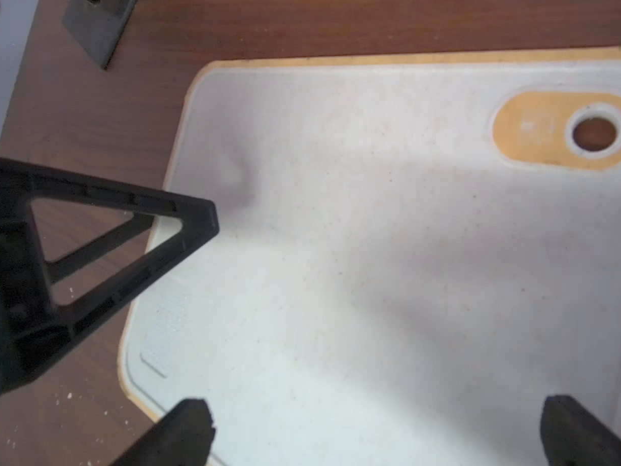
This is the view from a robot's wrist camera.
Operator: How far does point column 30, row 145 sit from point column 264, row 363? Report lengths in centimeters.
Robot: 41.0 cm
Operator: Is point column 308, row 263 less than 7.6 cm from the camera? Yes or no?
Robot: No
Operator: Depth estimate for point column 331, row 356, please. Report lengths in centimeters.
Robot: 15.0 cm
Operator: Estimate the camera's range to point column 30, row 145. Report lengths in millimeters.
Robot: 426 mm
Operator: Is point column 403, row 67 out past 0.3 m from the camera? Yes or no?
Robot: No
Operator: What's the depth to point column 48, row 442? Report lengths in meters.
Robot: 0.295 m
